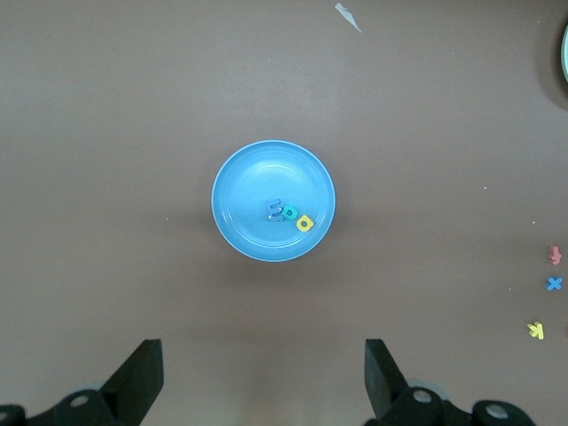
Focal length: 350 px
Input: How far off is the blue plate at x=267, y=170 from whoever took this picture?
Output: 55.6 cm
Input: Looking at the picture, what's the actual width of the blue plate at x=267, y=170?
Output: 19.7 cm
